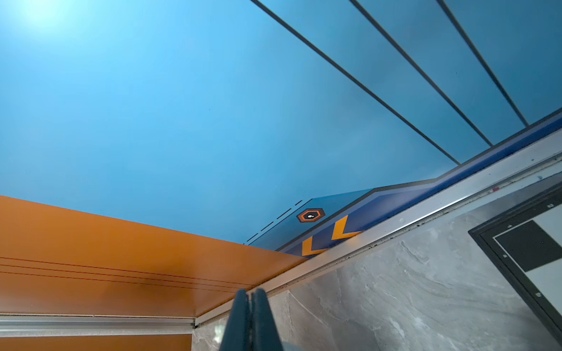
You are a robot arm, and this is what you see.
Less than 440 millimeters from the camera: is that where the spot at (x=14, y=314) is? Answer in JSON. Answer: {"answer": false}
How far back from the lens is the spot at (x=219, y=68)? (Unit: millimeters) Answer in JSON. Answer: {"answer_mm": 187}
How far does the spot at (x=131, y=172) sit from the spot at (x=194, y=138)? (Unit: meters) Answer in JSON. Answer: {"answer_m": 0.094}
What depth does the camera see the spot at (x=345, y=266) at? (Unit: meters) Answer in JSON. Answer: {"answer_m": 0.455}
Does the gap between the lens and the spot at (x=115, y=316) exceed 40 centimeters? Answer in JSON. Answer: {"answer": true}
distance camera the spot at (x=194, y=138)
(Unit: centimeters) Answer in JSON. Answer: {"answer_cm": 23.7}
